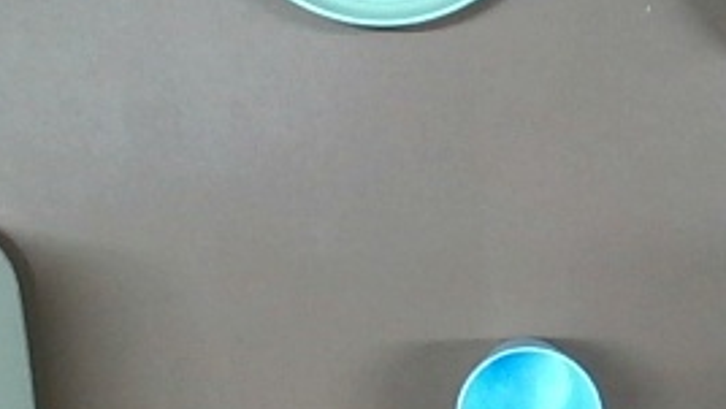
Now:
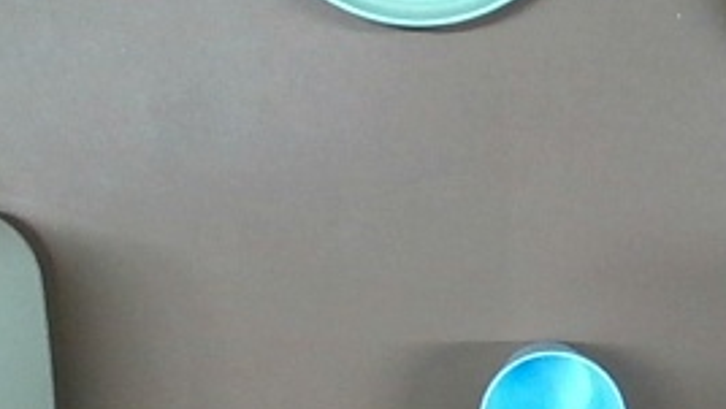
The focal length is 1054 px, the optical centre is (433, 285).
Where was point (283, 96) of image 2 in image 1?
[254, 99]
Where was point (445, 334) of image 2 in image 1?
[423, 333]
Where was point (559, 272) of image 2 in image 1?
[535, 268]
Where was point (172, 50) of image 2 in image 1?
[142, 56]
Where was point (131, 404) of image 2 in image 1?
out of view
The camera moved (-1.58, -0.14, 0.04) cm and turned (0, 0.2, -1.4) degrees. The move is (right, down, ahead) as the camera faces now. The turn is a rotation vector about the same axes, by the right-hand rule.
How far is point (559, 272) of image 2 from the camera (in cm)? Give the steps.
In image 1: (535, 268)
Lens distortion: small
With the camera's turn undone = (535, 268) rotated by (0, -0.2, 1.4) degrees = (532, 270)
Disparity in x = 532 − 559 = -27 px
Pixels from centre = 532 − 433 = 99 px
Depth = (focal length × move right − pixels from centre × move ahead) ÷ disparity = (1054 × (-1.58) − 99 × 0.04) ÷ (-27) = (-1665.32 − 3.96) ÷ (-27) = -1669.28 ÷ (-27) = 61.8 cm
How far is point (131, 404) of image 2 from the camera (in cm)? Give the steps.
In image 1: out of view, so can't triangulate
Depth by eye ≈ 64.4 cm
